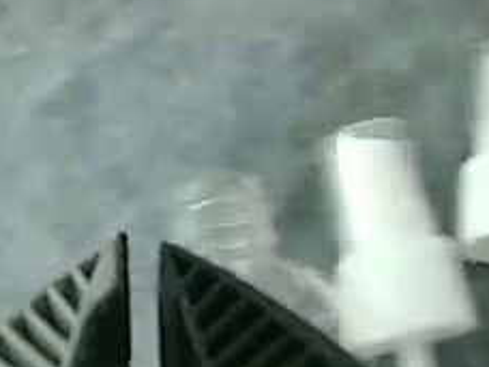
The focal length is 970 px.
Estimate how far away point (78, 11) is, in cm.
18.7
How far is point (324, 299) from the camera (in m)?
0.169
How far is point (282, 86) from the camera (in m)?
0.185
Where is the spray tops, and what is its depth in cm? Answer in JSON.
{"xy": [391, 245], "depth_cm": 16.4}
